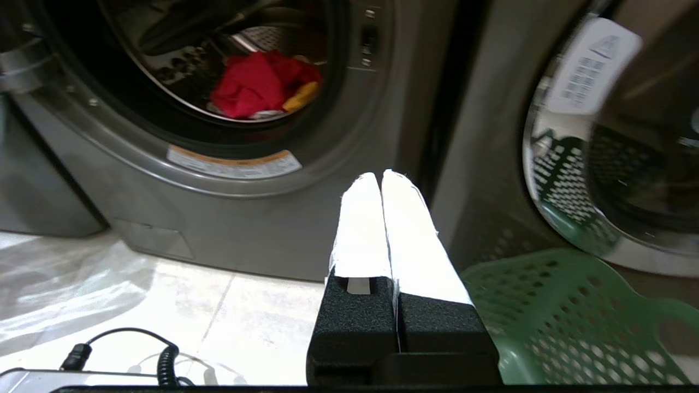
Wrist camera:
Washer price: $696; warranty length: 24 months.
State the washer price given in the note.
$696
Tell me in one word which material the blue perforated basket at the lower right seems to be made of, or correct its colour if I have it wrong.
Green
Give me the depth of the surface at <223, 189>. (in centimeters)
60.9 cm
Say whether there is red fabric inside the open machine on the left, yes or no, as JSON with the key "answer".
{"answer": "yes"}
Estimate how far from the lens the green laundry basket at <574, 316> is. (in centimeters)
58.8 cm
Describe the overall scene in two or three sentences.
Two grey front-loading laundry machines stand on a pale, shiny floor, and the one on the left is open with colourful fabric inside. A green perforated basket sits at the lower right. A black gripper with white-covered fingertips reaches in from the bottom of the view.
